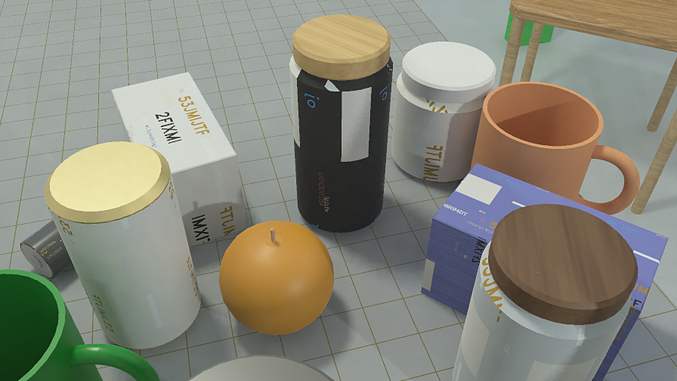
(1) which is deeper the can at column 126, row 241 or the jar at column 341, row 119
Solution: the jar
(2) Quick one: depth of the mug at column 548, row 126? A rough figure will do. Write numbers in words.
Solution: forty-eight centimetres
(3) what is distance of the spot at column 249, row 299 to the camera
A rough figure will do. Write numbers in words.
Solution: thirty-five centimetres
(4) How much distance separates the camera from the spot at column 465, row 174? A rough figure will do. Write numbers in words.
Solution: fifty centimetres
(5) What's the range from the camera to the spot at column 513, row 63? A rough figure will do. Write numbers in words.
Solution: one hundred thirty-eight centimetres
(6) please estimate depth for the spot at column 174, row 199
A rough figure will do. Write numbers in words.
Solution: thirty-four centimetres
